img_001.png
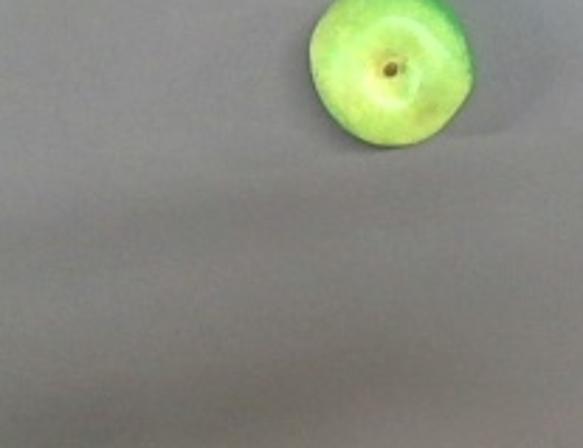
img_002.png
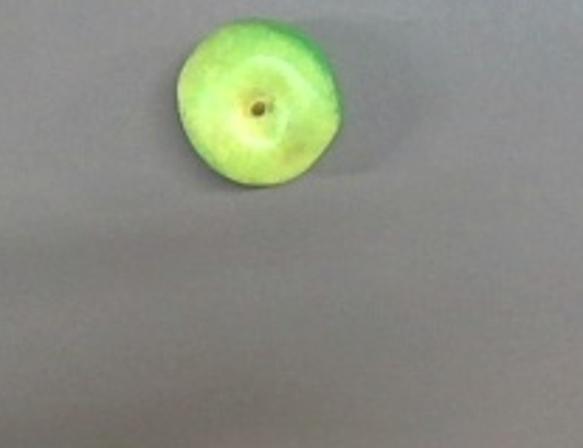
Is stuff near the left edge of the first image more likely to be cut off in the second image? Yes
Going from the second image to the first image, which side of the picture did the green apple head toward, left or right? Right
